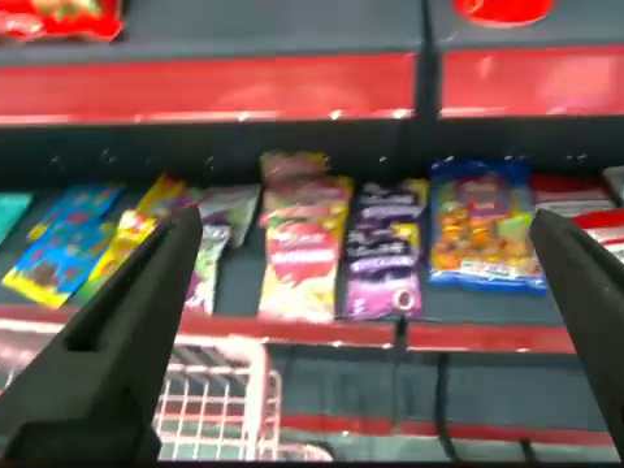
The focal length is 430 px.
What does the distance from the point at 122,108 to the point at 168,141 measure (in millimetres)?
449

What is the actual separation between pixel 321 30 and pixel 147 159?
1.936 feet

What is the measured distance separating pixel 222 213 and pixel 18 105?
0.417 metres

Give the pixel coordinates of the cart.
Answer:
[224, 389]

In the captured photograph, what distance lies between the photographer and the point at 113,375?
0.245ft

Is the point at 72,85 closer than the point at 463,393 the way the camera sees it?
Yes

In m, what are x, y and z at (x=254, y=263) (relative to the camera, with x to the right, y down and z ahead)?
(-0.091, 0.048, 0.678)

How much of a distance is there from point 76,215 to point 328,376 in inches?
23.97

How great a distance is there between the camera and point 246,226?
71.1cm

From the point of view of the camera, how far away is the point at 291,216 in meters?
0.676

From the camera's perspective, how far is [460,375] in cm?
91.3

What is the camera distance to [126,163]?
802mm

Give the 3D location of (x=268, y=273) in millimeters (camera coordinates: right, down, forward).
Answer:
(-65, 61, 643)

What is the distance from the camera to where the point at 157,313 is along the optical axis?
93 millimetres

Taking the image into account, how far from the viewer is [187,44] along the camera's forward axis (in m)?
0.296

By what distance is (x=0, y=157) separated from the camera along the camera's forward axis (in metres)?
0.825

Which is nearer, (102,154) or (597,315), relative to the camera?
(597,315)
